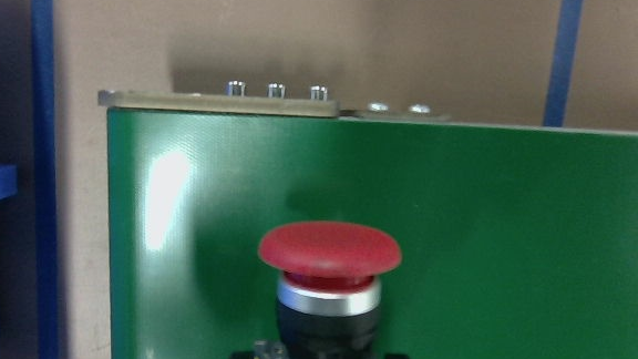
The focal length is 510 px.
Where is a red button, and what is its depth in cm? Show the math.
Position in the image: (304, 248)
Edges: (262, 241), (399, 258)
Size in pixels = sqrt((399 - 262)^2 + (258 - 241)^2) = 138 px
Physical size: about 4.0 cm
Depth = focal length * physical size / size in pixels = 510 * 4.0 / 138 = 14.8 cm
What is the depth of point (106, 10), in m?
0.231
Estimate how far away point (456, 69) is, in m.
0.241
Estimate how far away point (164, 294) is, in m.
0.186
